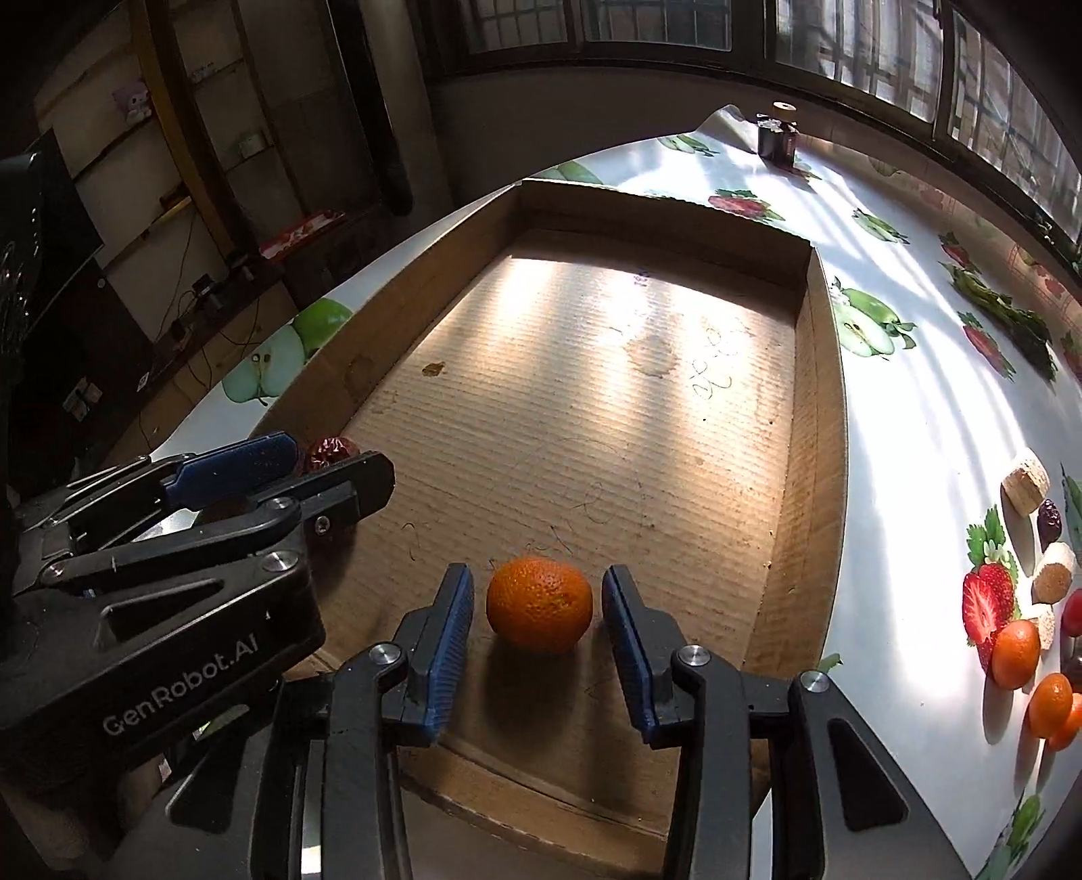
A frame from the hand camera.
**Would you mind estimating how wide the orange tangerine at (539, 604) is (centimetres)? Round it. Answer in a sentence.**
The width of the orange tangerine at (539, 604) is 3 cm.

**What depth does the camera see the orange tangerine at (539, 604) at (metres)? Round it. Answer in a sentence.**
The range from the camera to the orange tangerine at (539, 604) is 0.10 m.

